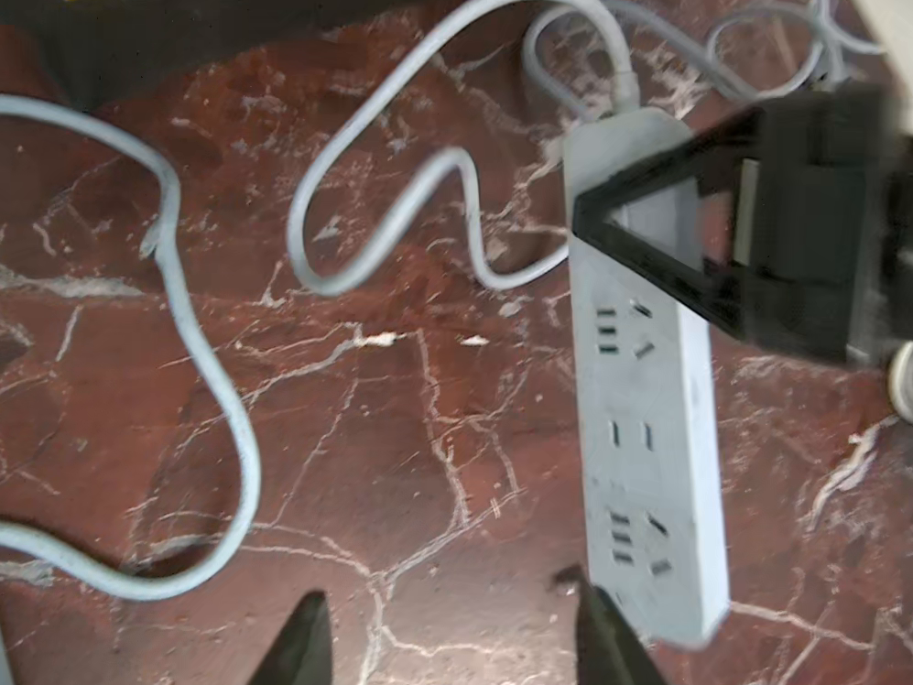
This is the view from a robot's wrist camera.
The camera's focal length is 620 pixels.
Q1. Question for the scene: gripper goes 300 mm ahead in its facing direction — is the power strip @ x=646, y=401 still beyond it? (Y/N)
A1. N

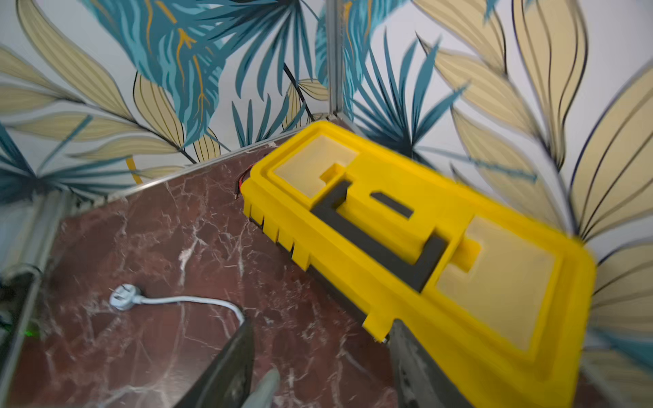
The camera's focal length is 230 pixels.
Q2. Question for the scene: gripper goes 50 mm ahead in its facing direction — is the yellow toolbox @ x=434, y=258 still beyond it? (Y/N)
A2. Y

